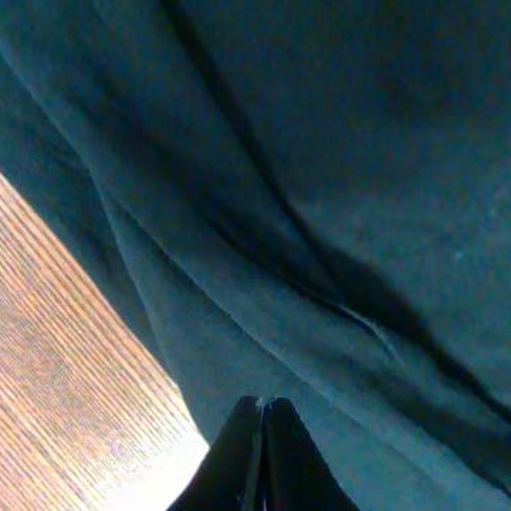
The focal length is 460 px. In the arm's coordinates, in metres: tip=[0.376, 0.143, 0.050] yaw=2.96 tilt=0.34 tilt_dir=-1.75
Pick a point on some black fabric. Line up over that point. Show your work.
Black fabric: pixel (375, 196)
Where the gripper would land: (263, 344)
Offset right in the picture ≈ 0.036 m
Offset up in the picture ≈ 0.048 m
Picture right, in the arm's axes = (cos(yaw), sin(yaw)) = (cos(2.96), sin(2.96)) = (-0.984, 0.181)
Picture up, in the arm's axes = (-sin(yaw), cos(yaw)) = (-0.181, -0.984)
Move = offset right × picture right + offset up × picture up = 0.036 × (-0.984, 0.181) + 0.048 × (-0.181, -0.984) = (-0.044, -0.041) m
New position = tip + move = (0.376, 0.143) + (-0.044, -0.041) = (0.332, 0.102) m
Distance to move = √((-0.044)² + (-0.041)²) = 0.060 m
Already lined up (within 0.02 m)? 0.060 ≥ 0.02, so no
